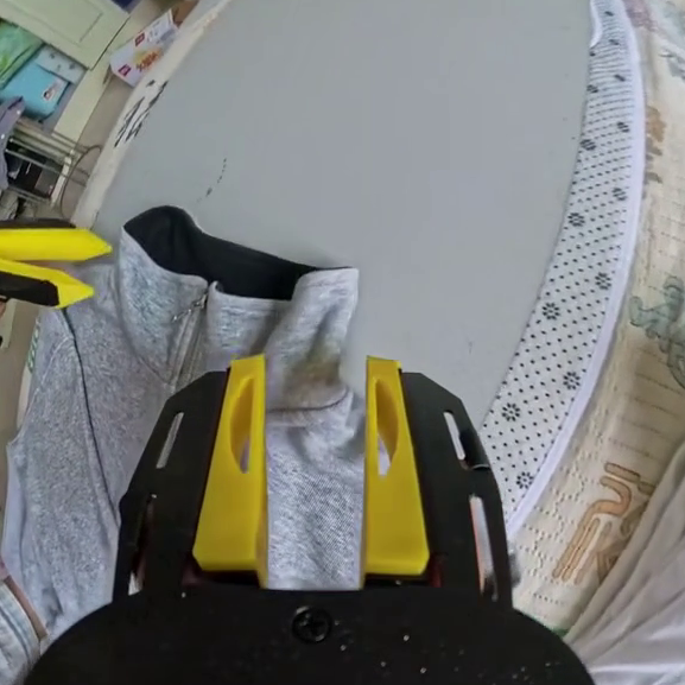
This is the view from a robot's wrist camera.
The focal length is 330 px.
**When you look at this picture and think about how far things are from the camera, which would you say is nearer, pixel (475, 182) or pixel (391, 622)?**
Pixel (391, 622), it seems.

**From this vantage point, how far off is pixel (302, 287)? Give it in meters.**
Maybe 0.180 metres.

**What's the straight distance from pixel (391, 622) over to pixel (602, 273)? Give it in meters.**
Best guess: 0.198 metres.

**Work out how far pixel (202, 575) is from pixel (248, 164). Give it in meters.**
Just about 0.265 metres.

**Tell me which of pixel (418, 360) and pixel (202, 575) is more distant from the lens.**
That would be pixel (418, 360).

